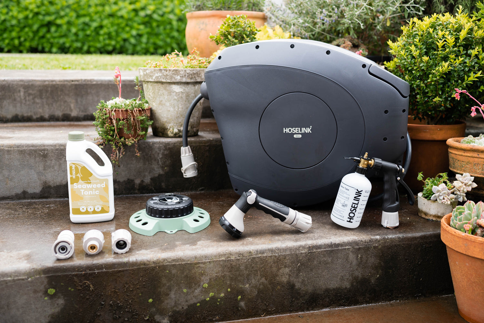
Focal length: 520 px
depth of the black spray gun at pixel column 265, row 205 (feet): 4.2
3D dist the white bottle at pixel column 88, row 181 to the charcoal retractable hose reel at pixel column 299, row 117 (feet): 1.8
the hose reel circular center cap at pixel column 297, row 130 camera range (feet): 4.4
